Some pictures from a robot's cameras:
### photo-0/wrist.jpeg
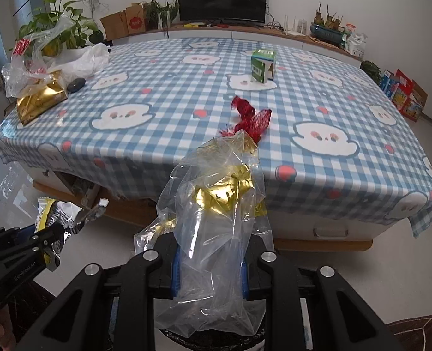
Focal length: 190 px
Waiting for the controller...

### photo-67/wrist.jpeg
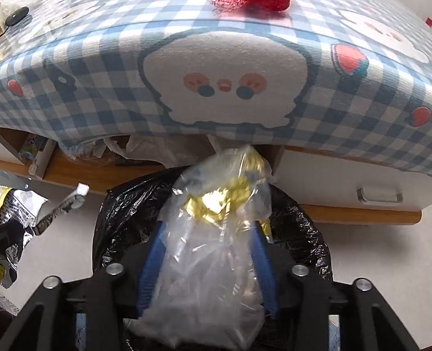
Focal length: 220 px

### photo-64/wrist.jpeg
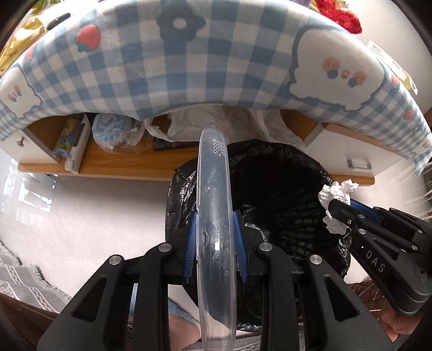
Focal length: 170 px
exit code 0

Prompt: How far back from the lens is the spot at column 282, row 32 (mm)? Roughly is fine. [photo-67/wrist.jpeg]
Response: 103 mm.

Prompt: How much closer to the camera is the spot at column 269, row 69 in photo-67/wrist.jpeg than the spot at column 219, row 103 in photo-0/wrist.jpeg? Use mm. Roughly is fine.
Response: 195 mm.

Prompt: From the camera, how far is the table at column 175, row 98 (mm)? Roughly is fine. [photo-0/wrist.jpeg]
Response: 320 mm.

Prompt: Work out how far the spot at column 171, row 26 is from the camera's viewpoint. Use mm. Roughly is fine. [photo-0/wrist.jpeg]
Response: 1287 mm.

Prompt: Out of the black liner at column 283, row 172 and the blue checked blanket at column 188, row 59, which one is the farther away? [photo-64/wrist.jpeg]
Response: The black liner.

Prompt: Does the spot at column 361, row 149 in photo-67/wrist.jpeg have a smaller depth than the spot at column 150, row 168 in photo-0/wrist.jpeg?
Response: Yes.

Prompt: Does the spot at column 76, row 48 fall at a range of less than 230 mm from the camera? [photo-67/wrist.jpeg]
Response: Yes.

